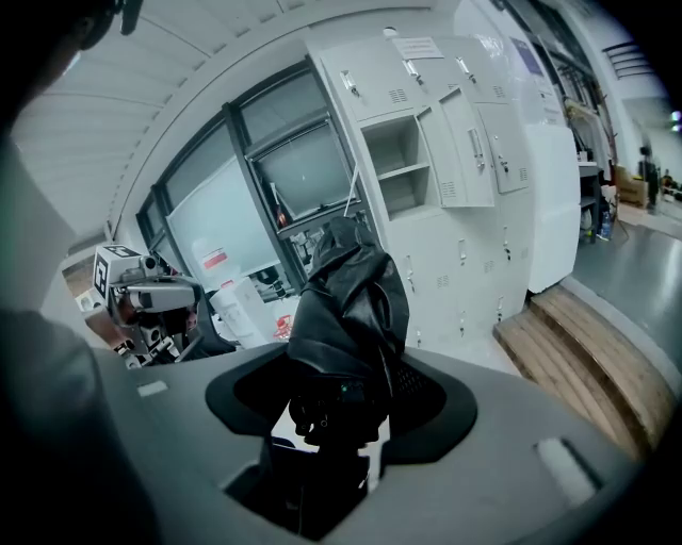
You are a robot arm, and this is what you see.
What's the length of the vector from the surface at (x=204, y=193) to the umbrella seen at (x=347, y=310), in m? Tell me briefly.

About 2.29 m, straight-line.

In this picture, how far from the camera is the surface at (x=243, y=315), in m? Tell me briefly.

Looks like 1.16 m.

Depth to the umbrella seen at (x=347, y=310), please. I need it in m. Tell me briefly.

Looks like 0.09 m.

